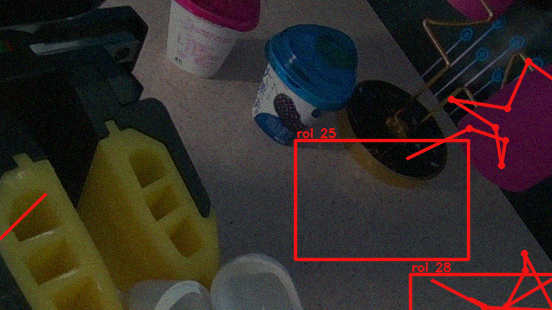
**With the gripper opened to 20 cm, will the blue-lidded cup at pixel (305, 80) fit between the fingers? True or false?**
True

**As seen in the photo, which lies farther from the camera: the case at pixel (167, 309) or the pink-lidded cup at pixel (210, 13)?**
The pink-lidded cup

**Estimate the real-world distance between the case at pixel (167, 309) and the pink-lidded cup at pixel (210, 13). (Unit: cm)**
36.0 cm

